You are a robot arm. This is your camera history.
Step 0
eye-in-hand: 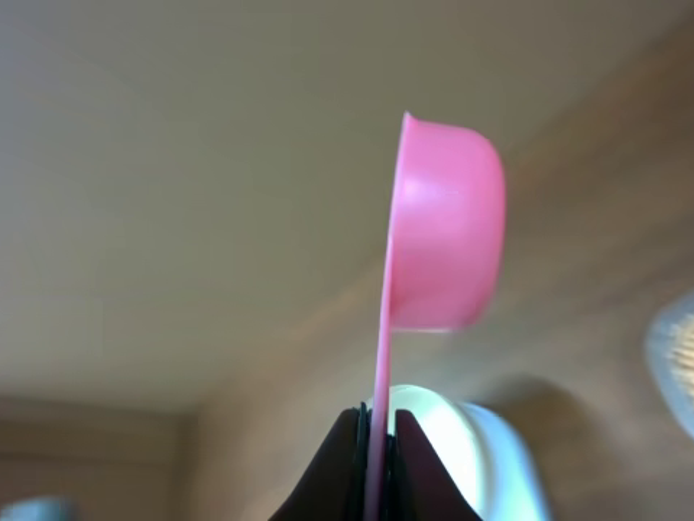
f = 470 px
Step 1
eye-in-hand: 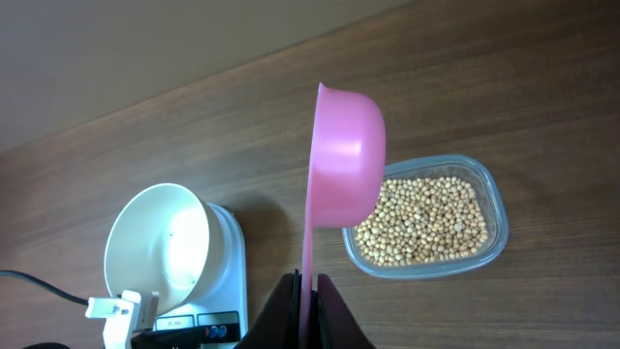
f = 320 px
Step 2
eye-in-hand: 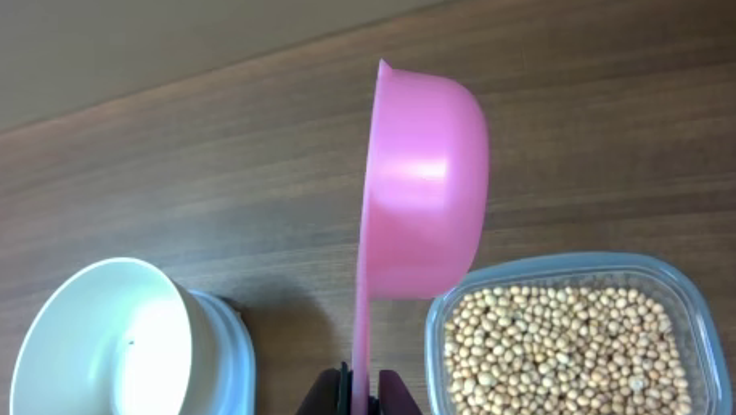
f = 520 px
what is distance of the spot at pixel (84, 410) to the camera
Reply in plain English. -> 424 millimeters.
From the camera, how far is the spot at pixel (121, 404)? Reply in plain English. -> Depth: 434 millimeters.
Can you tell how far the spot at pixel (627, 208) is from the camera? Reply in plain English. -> I'd say 385 millimeters.
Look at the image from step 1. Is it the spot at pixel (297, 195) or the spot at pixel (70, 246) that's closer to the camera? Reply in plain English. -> That's the spot at pixel (297, 195).
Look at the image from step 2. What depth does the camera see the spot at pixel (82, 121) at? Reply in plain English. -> The depth is 647 millimeters.
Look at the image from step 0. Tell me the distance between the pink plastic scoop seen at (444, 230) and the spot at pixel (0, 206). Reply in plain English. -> Close to 616 millimeters.
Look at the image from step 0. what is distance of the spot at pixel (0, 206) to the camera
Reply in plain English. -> Its depth is about 554 millimeters.
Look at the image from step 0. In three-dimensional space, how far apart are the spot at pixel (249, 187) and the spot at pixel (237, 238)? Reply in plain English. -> roughly 99 millimeters
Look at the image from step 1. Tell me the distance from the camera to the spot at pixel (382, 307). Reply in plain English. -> Around 375 millimeters.
